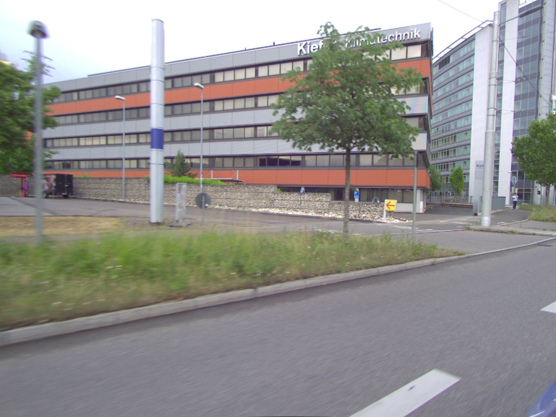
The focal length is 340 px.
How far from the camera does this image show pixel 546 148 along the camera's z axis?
28.7 meters

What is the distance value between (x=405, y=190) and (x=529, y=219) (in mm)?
16005

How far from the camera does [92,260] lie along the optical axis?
5.46 meters

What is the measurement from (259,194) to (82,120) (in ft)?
202

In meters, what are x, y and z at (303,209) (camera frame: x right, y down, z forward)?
(1.75, 0.08, 23.09)

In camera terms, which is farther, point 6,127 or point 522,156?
point 522,156

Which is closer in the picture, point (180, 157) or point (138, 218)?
point (138, 218)

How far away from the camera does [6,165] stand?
39.7 meters

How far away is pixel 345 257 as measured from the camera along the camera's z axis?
7.78m

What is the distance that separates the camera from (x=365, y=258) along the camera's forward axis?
26.1ft

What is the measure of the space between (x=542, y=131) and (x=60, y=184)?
41.5 metres

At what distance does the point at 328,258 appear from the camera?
25.2 ft

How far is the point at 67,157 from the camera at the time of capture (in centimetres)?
6405

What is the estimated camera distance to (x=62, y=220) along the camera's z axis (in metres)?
12.5

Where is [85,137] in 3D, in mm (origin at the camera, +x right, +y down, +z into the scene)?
(-33888, -12128, 62233)

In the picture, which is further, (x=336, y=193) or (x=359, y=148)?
(x=336, y=193)

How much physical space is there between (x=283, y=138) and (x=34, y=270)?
550cm

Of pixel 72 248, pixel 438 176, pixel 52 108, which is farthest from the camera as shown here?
pixel 438 176

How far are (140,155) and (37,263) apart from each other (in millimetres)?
55071

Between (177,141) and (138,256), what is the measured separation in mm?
50295

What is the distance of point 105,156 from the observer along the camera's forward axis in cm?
5979

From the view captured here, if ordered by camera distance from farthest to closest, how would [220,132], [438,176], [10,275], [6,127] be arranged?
[438,176] → [220,132] → [6,127] → [10,275]

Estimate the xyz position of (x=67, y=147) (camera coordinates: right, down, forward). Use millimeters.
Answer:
(-38069, -10696, 64051)
